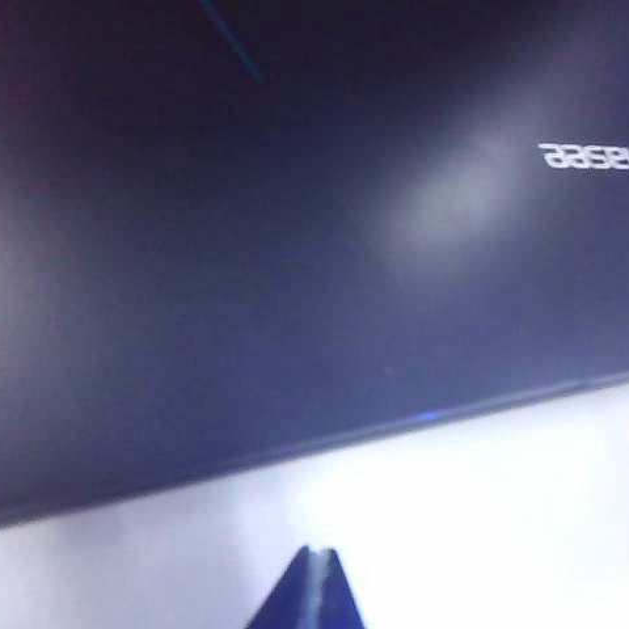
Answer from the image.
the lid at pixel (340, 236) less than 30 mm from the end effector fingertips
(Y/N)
N.
